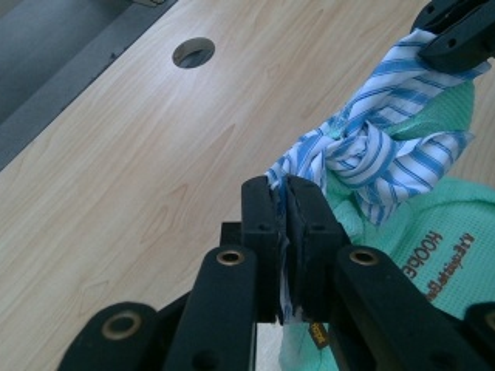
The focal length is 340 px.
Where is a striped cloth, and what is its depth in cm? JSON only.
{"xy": [389, 169], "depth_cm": 12.0}
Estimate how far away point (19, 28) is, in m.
1.515
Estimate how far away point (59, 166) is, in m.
0.330
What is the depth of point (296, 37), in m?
0.351
